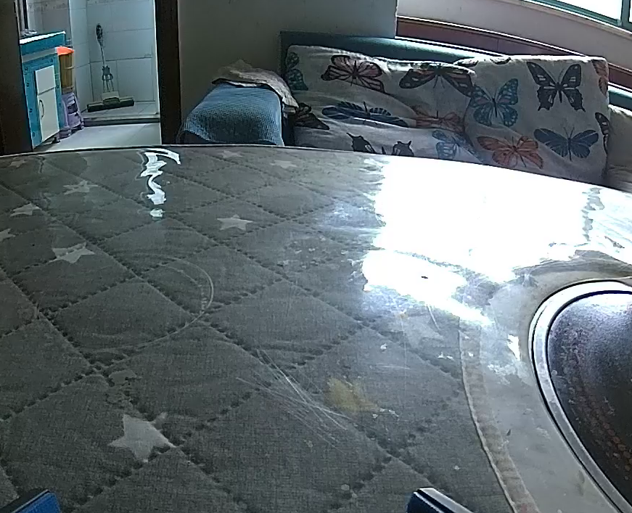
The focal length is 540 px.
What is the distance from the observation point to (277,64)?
185.1 centimetres

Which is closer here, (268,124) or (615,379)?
(615,379)

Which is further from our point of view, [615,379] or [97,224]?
[97,224]

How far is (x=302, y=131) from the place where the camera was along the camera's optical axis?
158.6 centimetres

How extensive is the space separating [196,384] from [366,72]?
5.347ft

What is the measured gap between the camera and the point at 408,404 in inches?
7.62

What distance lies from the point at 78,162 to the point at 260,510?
1.226ft

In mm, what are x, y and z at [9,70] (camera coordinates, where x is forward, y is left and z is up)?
(1940, 1261, 880)

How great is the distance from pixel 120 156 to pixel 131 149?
21 millimetres

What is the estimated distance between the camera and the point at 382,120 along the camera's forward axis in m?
1.641

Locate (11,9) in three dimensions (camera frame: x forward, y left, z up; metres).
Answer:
(1.875, 1.236, 1.157)

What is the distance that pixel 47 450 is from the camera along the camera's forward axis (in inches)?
5.99

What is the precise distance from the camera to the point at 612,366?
0.772 feet

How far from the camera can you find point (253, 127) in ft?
3.882

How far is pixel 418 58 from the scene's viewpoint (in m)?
1.738

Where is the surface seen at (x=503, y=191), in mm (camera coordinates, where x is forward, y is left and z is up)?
(442, -163, 61)

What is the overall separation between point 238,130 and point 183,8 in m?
0.921

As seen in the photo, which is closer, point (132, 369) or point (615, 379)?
point (132, 369)

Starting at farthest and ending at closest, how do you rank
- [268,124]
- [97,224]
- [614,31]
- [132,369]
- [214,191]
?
1. [614,31]
2. [268,124]
3. [214,191]
4. [97,224]
5. [132,369]

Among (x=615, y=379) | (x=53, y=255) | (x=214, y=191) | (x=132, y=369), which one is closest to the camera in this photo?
(x=132, y=369)

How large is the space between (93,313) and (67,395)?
57 mm

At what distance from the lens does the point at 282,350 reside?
0.216m

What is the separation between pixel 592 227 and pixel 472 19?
7.489ft
